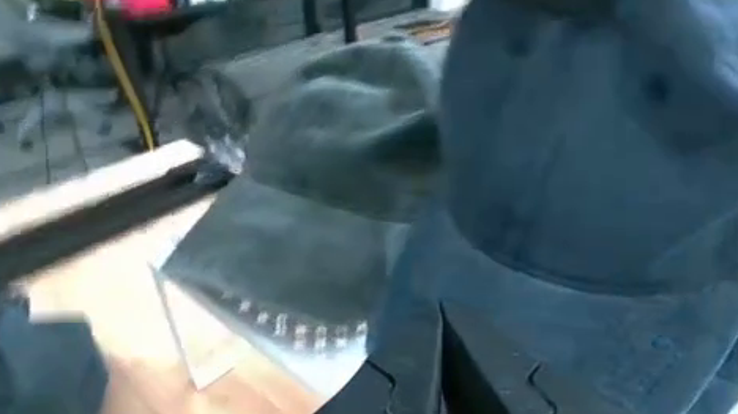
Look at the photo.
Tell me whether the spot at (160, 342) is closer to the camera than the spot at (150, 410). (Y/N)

N

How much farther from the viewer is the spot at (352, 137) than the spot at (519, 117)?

approx. 8.8 cm

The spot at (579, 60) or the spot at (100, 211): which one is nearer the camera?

the spot at (579, 60)

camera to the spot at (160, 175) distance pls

approx. 72.6 cm

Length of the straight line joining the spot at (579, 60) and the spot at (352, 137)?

approx. 14.1 cm

